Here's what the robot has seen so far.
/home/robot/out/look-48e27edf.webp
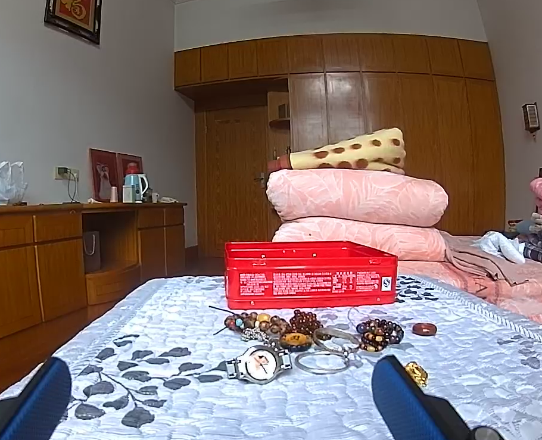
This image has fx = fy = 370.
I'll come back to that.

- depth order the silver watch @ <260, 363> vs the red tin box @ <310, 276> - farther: The red tin box
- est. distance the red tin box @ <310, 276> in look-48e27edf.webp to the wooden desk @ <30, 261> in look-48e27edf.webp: 1.58 metres
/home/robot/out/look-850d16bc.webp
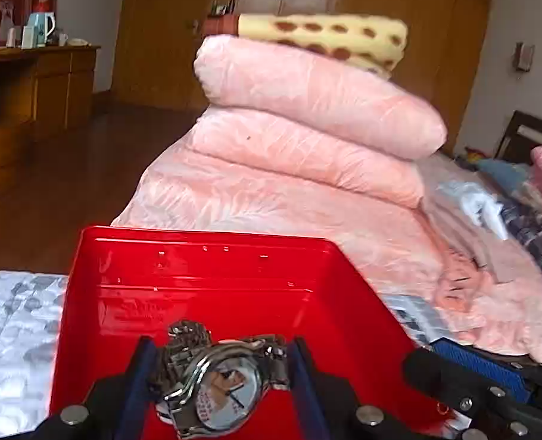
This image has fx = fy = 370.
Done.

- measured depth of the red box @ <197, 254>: 0.34 metres
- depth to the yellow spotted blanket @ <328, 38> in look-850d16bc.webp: 0.84 metres
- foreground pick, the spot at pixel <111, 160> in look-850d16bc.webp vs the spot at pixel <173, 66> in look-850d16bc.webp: The spot at pixel <111, 160> in look-850d16bc.webp
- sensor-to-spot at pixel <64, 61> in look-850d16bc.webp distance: 1.95 metres
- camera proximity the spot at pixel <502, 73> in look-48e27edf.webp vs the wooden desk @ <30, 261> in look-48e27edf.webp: The wooden desk @ <30, 261> in look-48e27edf.webp
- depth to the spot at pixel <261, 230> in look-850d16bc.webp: 0.72 metres
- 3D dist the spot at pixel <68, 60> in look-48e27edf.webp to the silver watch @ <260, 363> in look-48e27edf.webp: 2.90 metres
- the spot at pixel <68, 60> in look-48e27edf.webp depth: 2.32 metres
